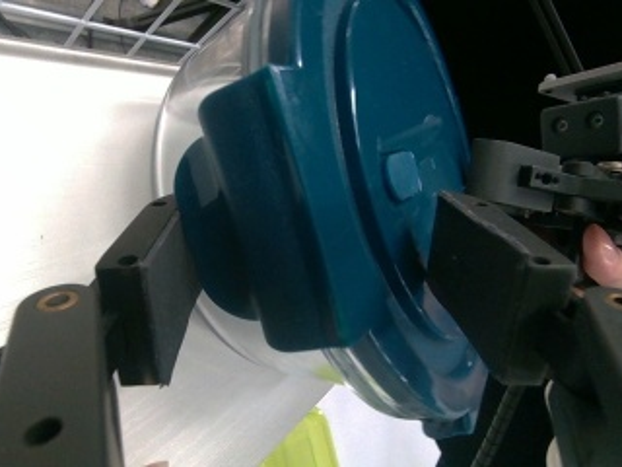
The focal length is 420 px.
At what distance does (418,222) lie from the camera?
0.387 ft

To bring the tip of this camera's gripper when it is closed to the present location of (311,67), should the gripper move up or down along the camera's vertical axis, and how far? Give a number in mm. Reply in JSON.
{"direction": "up", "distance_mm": 30}

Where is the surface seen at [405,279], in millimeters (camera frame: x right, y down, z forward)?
(22, 11, 102)

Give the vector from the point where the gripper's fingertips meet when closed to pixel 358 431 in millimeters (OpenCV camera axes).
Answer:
(57, 239, 395)

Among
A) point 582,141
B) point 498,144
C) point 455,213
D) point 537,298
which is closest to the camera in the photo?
point 537,298

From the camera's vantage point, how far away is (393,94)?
123 mm

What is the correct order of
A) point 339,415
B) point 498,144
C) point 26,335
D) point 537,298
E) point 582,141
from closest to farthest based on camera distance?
1. point 26,335
2. point 537,298
3. point 498,144
4. point 582,141
5. point 339,415

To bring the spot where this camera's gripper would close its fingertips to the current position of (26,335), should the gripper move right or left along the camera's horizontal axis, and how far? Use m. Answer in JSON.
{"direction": "left", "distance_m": 0.042}

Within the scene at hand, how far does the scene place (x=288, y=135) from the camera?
0.078 m

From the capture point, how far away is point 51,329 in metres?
0.063

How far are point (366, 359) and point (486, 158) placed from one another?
4.15 inches

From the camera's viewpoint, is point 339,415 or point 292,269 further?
point 339,415

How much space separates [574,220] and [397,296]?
0.505ft

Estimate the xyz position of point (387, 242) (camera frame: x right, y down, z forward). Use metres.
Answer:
(0.017, 0.002, 0.097)

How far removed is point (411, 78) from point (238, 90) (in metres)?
0.085

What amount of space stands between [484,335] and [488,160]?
95mm

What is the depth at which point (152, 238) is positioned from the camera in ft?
0.277

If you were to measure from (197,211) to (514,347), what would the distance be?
0.073m

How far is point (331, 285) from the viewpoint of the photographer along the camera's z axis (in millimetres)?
84

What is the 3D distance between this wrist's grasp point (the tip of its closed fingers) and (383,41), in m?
0.061

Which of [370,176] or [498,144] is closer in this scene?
[370,176]

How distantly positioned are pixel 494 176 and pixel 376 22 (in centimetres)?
7.8

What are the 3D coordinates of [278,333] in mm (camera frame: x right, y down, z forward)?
(-7, 20, 85)

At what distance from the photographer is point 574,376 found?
0.238ft

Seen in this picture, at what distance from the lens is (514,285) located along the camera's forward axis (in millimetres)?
83

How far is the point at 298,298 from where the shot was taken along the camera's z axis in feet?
0.274
